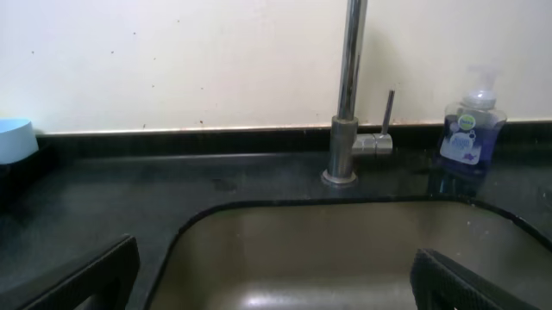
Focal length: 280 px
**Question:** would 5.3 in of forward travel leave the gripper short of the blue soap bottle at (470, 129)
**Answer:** Yes.

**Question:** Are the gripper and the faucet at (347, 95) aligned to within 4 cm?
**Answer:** No.

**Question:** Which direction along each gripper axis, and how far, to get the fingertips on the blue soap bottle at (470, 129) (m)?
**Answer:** Right: 0.278 m, then down: 0.080 m, then forward: 0.314 m.

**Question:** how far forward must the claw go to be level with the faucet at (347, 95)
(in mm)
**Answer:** 291 mm.

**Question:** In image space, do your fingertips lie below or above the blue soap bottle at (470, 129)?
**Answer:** Below.

